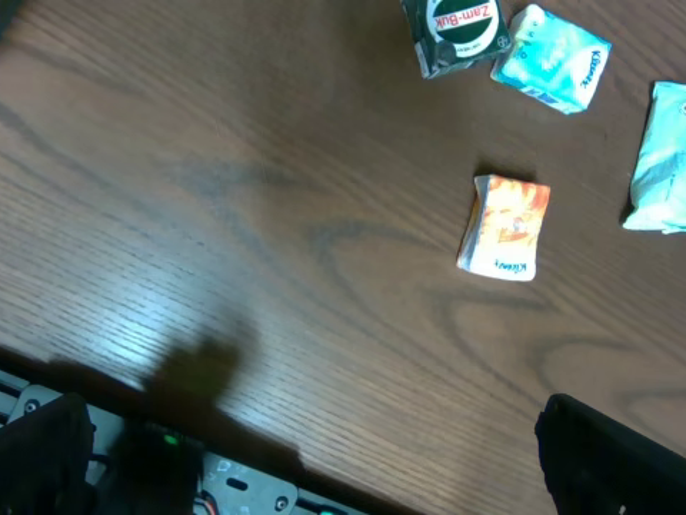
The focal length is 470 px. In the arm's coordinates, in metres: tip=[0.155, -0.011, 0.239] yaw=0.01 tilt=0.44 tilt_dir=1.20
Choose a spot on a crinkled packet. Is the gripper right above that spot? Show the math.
Crinkled packet: pixel (512, 202)
Going straight down, the gripper lands at: (250, 286)
Gap right in the image ≈ 0.187 m
Gap up in the image ≈ 0.063 m
Image right, in the arm's axes = (cos(yaw), sin(yaw)) = (cos(0.01), sin(0.01)) = (1.000, 0.010)
Image up, in the arm's axes = (-sin(yaw), cos(yaw)) = (-0.010, 1.000)
Move = gap right × image right + gap up × image up = 0.187 × (1.000, 0.010) + 0.063 × (-0.010, 1.000) = (0.186, 0.065) m
Target = tip + move = (0.155, -0.011) + (0.186, 0.065) = (0.341, 0.054) m
Distance to move = √(0.186² + 0.065²) = 0.197 m
Lined up (within 0.02 m)? 0.197 ≥ 0.02, so no
